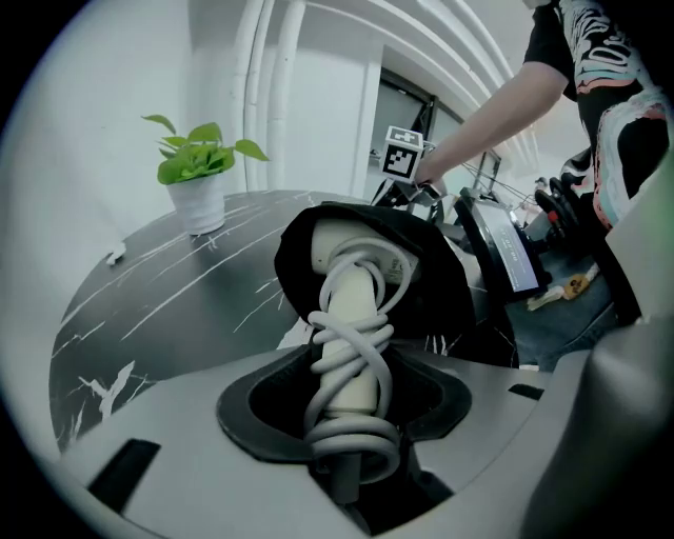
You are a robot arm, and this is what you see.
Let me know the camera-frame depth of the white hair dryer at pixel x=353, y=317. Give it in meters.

Depth: 0.104 m.

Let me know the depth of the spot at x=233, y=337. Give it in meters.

Depth: 0.108 m.

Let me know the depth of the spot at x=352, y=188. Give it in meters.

Depth: 1.106 m.

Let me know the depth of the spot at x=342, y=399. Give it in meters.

Depth: 0.078 m.

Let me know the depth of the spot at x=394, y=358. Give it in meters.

Depth: 0.090 m.

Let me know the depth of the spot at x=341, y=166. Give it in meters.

Depth: 0.975 m.

